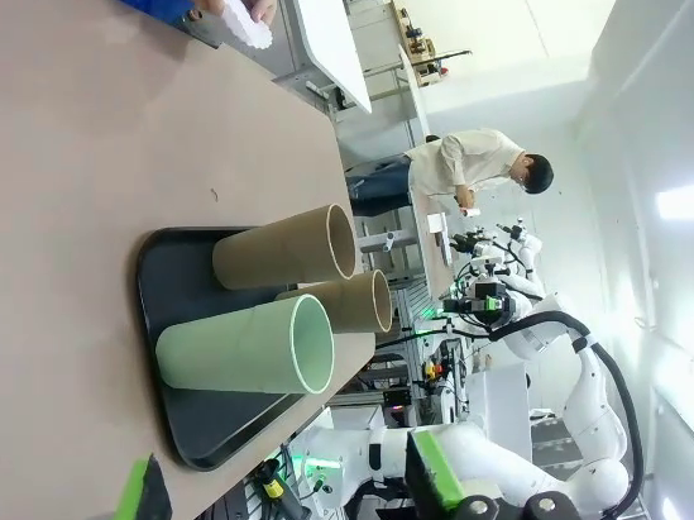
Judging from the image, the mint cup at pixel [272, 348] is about 17.0 centimetres long.
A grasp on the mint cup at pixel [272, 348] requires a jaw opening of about 7.3 centimetres.
